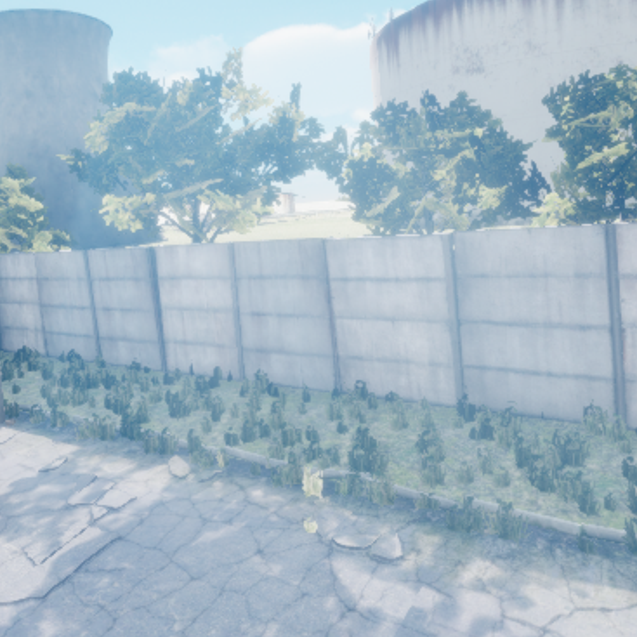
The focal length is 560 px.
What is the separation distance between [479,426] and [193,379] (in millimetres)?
7922

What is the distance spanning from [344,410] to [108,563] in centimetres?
602

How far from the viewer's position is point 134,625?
673 centimetres

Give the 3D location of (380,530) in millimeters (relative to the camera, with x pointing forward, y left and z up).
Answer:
(8240, -834, -2827)

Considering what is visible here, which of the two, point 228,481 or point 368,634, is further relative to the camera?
point 228,481

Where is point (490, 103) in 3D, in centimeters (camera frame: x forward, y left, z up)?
(6794, -2165, 2734)

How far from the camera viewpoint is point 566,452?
390 inches

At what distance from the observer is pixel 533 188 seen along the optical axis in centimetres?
1495

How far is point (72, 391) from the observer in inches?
556

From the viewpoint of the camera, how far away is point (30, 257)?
62.4 feet

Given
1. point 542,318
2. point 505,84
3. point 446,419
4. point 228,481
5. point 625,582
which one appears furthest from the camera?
point 505,84

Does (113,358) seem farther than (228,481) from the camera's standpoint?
Yes

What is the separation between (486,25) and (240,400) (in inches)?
2708

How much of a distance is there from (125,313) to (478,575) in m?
12.8

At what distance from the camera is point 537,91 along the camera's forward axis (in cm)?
6512

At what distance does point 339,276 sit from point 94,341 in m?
9.46

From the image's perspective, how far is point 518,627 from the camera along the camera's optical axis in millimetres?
6432

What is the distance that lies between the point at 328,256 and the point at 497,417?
15.9ft

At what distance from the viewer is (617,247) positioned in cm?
1015

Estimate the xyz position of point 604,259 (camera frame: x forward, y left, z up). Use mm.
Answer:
(10290, -5158, 1138)

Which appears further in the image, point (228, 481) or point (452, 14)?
point (452, 14)

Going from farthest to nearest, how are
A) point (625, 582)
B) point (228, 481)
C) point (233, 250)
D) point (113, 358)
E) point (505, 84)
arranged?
point (505, 84), point (113, 358), point (233, 250), point (228, 481), point (625, 582)

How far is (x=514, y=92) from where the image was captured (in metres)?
66.3
